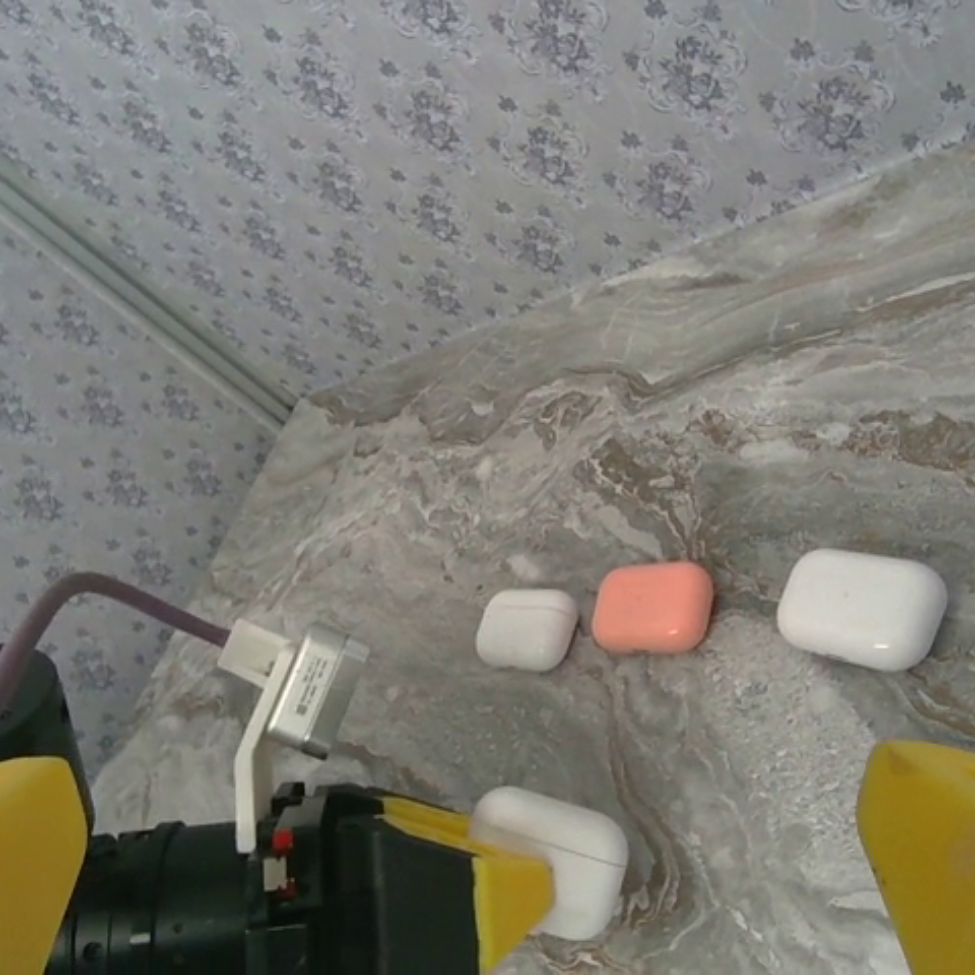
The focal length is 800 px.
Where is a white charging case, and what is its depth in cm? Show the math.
Pixel: (858, 608)
Edges: (847, 661), (875, 555)
Apparent span = √((875 − 847)² + (661 − 555)²) = 110 px
Actual span ≈ 4.3 cm
Distance from the camera = focal length × actual span / apparent span = 800 × 4.3 / 110 = 31.3 cm
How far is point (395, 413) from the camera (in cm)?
71.7
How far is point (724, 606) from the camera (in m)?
0.367
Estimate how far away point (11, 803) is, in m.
0.081
